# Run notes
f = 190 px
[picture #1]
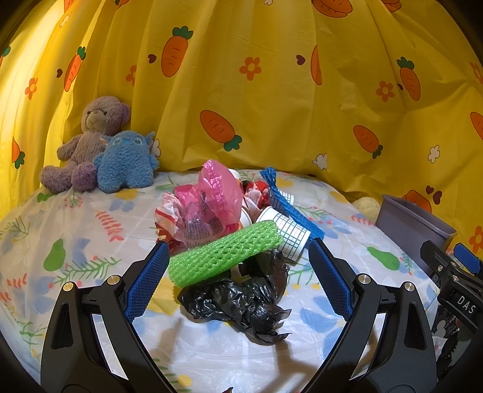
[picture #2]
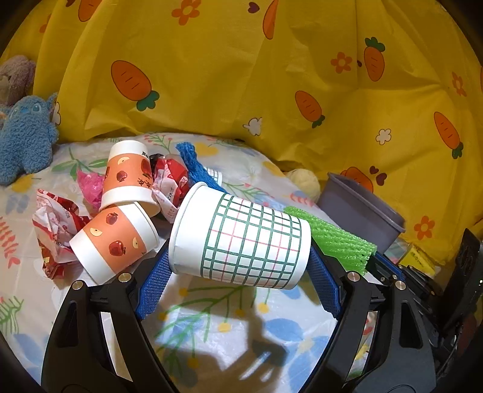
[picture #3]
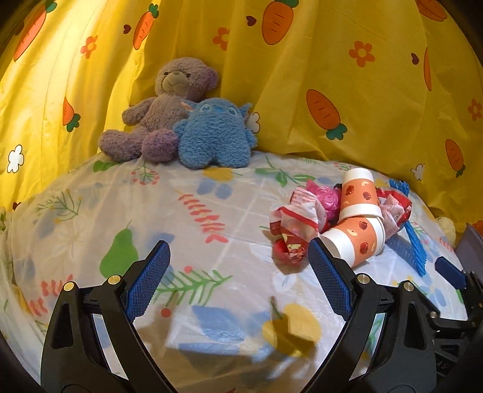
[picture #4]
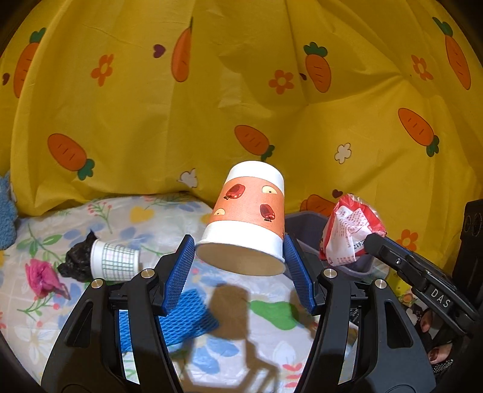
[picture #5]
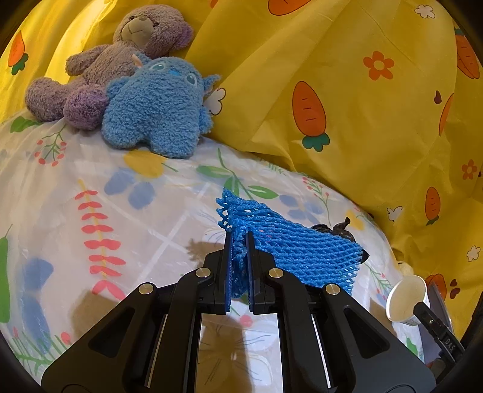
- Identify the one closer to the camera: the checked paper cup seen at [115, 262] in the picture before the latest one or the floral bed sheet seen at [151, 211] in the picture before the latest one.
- The closer one is the checked paper cup.
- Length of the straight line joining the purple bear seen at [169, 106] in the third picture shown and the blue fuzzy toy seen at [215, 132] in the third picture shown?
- 19.7 cm or so.
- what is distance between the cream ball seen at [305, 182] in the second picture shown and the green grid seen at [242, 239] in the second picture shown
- Approximately 48.6 cm.
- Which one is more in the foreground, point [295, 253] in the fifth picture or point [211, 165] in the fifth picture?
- Point [295, 253] in the fifth picture is closer to the camera.
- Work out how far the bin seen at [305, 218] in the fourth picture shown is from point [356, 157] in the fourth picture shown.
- About 24.8 cm apart.
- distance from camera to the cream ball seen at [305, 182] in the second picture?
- The camera is 53.3 cm from the cream ball seen at [305, 182] in the second picture.
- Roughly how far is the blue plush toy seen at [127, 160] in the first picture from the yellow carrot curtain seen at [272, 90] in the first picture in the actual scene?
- That's roughly 45.2 cm.
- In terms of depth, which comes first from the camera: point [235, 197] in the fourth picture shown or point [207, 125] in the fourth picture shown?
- I'd say point [235, 197] in the fourth picture shown.
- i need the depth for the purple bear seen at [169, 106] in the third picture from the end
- Approximately 45.6 cm.
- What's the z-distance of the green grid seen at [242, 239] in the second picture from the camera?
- Roughly 9.3 cm.
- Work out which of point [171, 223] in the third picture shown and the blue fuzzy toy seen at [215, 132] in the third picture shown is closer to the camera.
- Pretty sure it's point [171, 223] in the third picture shown.
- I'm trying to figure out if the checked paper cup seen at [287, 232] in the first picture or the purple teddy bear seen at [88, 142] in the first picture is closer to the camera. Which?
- The checked paper cup, it seems.
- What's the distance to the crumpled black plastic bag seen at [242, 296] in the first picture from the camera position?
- Around 15.6 cm.
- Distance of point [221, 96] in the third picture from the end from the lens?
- The depth is 46.9 cm.
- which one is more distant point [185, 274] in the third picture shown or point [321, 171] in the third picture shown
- Farther: point [321, 171] in the third picture shown
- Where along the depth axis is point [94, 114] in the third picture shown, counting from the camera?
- That's 39.5 cm.
